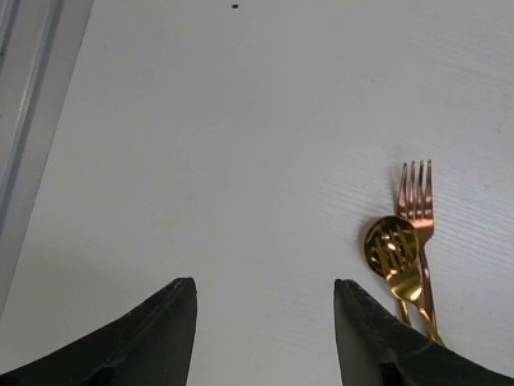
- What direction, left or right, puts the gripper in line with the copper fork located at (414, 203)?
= right
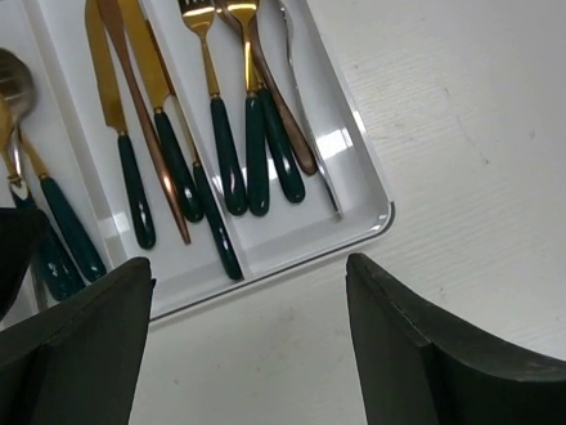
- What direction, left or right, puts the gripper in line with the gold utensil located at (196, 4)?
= left
